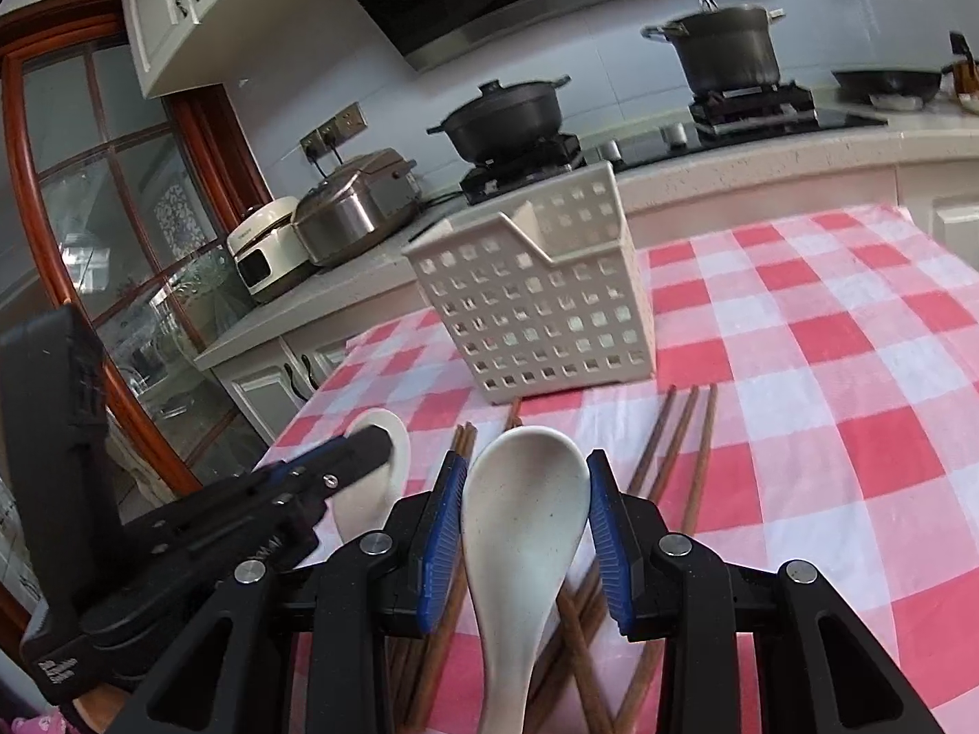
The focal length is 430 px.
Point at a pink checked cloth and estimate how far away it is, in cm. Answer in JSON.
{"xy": [841, 302], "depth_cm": 27.8}
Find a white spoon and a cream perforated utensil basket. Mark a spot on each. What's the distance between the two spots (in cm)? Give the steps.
White spoon: at (528, 488), depth ~ 12.8 cm
Cream perforated utensil basket: at (531, 277), depth ~ 27.6 cm
Difference in the image plane ~ 9.5 cm
Depth difference = 27.6 - 12.8 = 14.8 cm
Straight-line distance = sqrt(difference in the image plane**2 + depth difference**2) = sqrt(9.5**2 + 14.8**2) = 17.6 cm
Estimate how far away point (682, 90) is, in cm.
84.5
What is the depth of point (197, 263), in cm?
118.3
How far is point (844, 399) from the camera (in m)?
0.206
